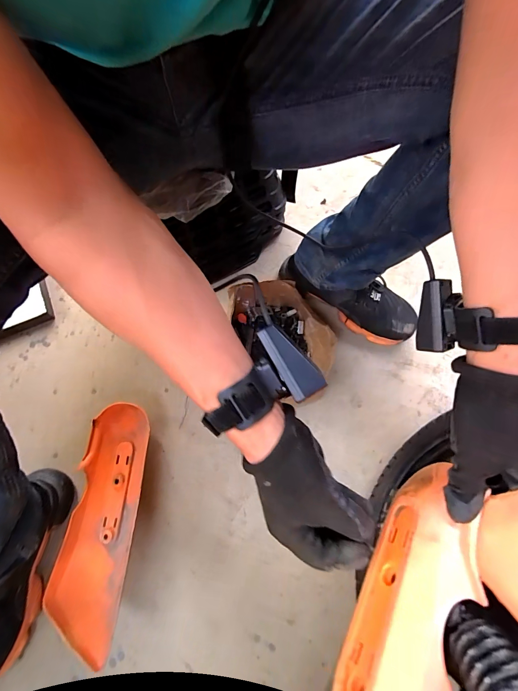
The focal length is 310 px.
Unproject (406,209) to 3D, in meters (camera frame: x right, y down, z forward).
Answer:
(0.173, -0.159, 0.360)

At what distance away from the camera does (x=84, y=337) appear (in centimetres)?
60.3

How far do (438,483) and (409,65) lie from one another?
35.7 centimetres

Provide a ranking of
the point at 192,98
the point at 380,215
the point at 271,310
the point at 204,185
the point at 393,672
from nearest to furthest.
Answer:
the point at 393,672
the point at 192,98
the point at 380,215
the point at 204,185
the point at 271,310

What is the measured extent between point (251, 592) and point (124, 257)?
1.710 feet

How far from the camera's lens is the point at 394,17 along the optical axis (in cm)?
23.8

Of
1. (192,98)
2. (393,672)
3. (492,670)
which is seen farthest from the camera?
(192,98)

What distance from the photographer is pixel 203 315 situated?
0.239 meters

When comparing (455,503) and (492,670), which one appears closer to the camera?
(492,670)

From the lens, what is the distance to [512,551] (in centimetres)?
22.5

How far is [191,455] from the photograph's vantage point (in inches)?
20.96

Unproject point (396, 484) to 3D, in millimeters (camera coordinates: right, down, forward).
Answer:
(210, 213, 472)

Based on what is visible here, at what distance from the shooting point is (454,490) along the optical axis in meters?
0.258

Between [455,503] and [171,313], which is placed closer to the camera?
[171,313]

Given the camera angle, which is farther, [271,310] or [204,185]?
[271,310]

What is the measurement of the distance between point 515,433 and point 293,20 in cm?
39.1

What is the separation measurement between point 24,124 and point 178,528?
53.3 centimetres

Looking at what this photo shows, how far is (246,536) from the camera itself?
1.625 ft

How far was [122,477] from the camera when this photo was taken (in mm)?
519

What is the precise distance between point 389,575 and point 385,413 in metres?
0.312

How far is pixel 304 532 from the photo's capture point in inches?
10.27

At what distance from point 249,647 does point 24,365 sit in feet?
1.979

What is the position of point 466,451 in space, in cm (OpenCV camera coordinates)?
(17.0, 8.7, 25.3)
